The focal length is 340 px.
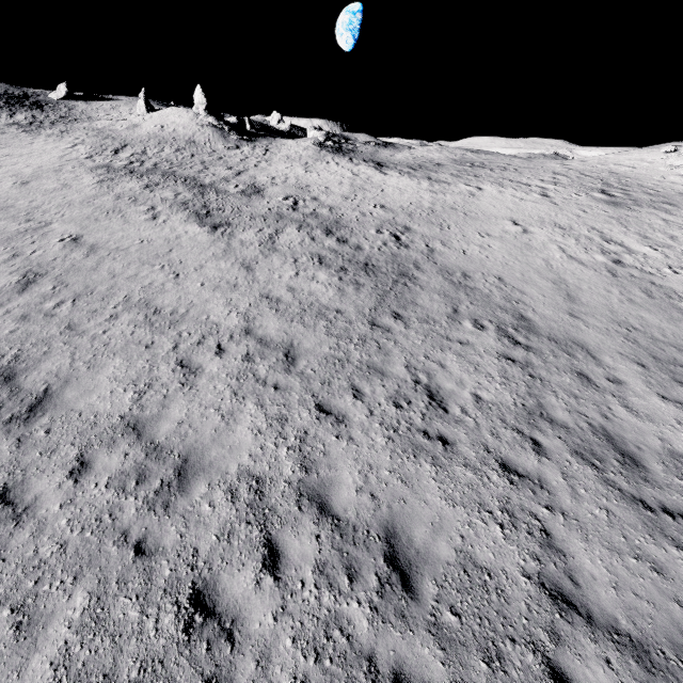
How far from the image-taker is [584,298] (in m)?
13.7

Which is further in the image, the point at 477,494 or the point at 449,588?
the point at 477,494

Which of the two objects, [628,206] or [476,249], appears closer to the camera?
[476,249]

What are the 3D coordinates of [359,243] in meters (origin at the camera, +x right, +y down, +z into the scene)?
(0.86, -4.78, 16.72)

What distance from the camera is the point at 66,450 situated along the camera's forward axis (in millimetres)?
6723

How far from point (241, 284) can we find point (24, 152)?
107 feet

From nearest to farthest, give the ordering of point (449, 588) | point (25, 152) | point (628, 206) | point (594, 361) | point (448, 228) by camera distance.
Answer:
point (449, 588) → point (594, 361) → point (448, 228) → point (628, 206) → point (25, 152)

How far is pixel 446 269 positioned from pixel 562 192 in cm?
1821

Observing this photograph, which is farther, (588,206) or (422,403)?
(588,206)

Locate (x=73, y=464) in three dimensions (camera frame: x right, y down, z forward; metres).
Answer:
(-5.08, 2.33, 6.47)

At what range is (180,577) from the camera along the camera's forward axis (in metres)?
4.97

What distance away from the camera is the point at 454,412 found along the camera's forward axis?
817 cm

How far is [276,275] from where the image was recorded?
44.6ft

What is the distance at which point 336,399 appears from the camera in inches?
327

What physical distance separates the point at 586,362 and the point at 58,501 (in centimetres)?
1311

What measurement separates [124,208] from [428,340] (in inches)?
736

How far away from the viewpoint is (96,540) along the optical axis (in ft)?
17.5

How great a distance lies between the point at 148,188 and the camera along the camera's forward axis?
888 inches

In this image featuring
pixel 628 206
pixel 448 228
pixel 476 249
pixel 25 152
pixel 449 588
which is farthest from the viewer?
pixel 25 152

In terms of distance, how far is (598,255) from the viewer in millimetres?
17391

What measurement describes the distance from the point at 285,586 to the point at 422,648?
1.98 m

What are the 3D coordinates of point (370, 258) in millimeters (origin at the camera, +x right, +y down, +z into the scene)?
(1325, -3733, 15414)

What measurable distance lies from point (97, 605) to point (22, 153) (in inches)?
1573
